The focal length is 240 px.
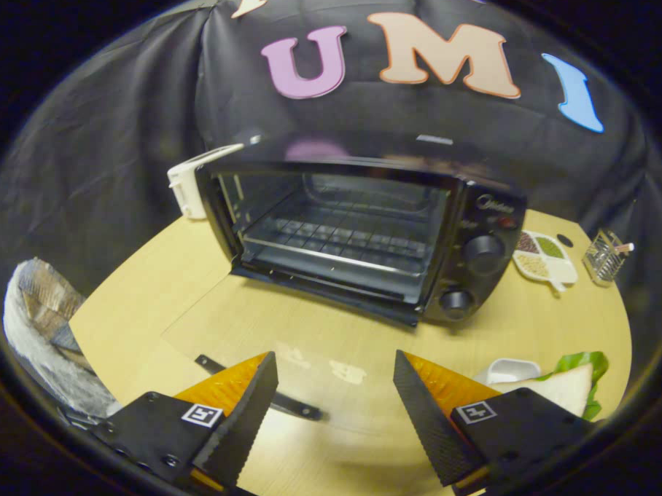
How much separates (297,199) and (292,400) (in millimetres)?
368

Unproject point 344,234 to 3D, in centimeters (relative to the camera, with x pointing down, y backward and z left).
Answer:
(-2.5, -37.2, -2.1)

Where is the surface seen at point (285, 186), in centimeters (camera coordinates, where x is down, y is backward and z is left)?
(-12.1, -39.0, 7.8)

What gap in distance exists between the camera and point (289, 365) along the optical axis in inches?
9.30

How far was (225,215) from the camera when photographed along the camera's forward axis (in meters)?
0.28

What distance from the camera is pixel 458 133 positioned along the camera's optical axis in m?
0.47

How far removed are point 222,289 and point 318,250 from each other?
167mm

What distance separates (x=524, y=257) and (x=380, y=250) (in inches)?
10.57

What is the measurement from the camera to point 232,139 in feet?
2.46

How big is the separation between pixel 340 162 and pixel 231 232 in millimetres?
190

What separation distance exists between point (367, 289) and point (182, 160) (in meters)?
0.88

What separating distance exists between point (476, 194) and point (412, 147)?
0.390 ft

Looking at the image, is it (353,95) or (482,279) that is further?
(353,95)

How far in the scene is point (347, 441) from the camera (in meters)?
0.16

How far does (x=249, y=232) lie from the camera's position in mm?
327

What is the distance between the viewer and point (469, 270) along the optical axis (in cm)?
18.6

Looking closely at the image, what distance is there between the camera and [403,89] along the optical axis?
0.46m

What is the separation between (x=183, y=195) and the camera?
498 millimetres

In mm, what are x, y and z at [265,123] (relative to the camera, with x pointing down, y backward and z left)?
(-478, -674, 219)

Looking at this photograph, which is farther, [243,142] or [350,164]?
[243,142]

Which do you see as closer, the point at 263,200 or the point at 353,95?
the point at 263,200

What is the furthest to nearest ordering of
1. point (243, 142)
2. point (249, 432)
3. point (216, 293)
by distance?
point (243, 142), point (216, 293), point (249, 432)

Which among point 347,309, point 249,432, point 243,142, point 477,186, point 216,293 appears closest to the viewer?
point 249,432
